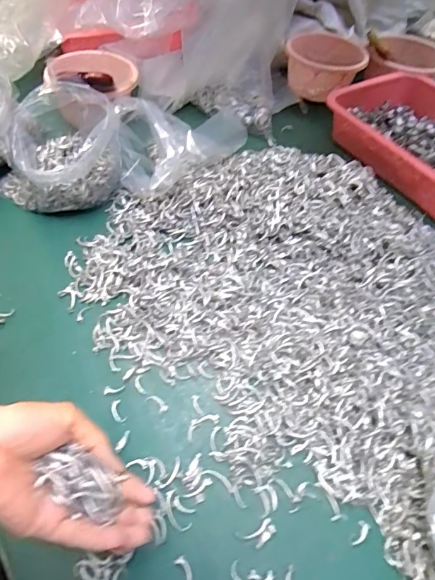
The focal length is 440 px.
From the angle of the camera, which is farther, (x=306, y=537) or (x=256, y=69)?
(x=256, y=69)

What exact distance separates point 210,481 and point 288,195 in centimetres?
34.2

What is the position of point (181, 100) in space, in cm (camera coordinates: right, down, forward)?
(-6.3, -33.8, 74.2)

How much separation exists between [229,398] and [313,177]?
31.8 cm

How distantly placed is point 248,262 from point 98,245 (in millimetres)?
193

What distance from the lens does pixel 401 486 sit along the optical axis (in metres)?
0.439

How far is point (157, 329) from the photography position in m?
0.488

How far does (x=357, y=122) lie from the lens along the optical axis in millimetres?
683

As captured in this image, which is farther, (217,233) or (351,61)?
(351,61)

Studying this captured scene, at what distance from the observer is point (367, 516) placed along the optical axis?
43.0cm

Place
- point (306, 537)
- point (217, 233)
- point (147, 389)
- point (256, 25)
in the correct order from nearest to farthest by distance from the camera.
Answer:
point (306, 537) → point (147, 389) → point (217, 233) → point (256, 25)

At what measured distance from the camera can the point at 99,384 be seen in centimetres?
45.4

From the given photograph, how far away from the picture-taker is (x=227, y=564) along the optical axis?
393 mm

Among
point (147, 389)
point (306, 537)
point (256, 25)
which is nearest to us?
point (306, 537)

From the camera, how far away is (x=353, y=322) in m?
0.520

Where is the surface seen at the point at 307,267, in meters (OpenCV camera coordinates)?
(0.109, -0.031, 0.562)

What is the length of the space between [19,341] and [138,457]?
17.2 centimetres

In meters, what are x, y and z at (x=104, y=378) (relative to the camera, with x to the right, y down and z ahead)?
(-0.115, 0.086, 0.459)

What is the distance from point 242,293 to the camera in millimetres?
528

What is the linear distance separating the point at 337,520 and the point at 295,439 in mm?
66

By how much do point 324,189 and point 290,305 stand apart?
171 mm

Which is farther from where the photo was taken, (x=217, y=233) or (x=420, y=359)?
(x=217, y=233)

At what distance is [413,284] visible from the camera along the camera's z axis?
1.777ft
